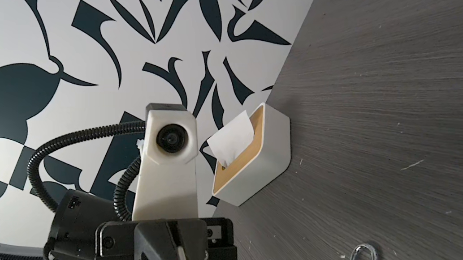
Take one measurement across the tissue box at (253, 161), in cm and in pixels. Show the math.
True size ≈ 19.4 cm
Endpoints: (226, 201), (286, 116)
Size in pixels = √((286 - 226)² + (201 - 116)²) = 104 px
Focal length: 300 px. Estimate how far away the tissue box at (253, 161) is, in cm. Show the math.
Distance from the camera = focal length × true size / size in pixels = 300 × 19.4 / 104 = 56.0 cm
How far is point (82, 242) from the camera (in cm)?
26.7
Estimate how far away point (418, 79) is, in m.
0.342
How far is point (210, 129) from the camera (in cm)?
77.5
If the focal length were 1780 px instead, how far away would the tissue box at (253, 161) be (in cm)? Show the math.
Distance from the camera = focal length × true size / size in pixels = 1780 × 19.4 / 104 = 332.0 cm
